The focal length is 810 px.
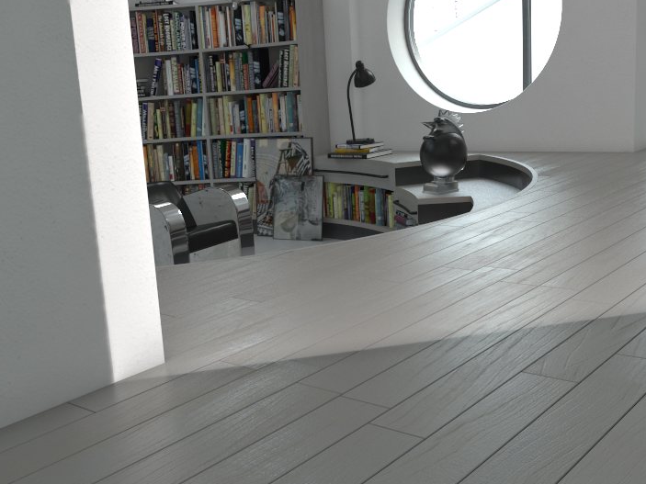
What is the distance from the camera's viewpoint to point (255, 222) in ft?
24.0

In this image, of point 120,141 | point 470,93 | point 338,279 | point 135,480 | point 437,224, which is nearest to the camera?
point 135,480

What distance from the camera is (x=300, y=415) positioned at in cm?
167

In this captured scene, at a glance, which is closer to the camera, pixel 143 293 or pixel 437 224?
pixel 143 293

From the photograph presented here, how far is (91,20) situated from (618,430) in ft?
4.48

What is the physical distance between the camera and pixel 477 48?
85.0 feet

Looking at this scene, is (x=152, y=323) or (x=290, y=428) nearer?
(x=290, y=428)

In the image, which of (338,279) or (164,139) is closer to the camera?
(338,279)

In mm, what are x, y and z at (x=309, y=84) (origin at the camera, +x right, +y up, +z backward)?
(-119, 1332, -6879)

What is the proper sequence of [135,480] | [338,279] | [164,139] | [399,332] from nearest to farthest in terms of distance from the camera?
[135,480] < [399,332] < [338,279] < [164,139]

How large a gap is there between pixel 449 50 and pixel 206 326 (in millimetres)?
25153

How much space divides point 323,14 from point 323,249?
4.22 metres

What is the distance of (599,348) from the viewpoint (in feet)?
6.46

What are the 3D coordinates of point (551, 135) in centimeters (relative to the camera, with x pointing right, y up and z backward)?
(167, 78, -609)

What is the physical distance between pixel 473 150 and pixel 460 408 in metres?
5.03

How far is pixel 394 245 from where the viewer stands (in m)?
3.23

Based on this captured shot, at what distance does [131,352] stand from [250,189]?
212 inches

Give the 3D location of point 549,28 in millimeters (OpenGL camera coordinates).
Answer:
(11099, 10503, -40962)

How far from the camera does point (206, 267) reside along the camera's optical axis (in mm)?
3033

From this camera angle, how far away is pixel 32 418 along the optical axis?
1715 millimetres

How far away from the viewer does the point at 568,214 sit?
3654 millimetres

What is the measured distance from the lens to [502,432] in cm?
155

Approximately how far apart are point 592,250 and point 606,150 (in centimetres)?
317
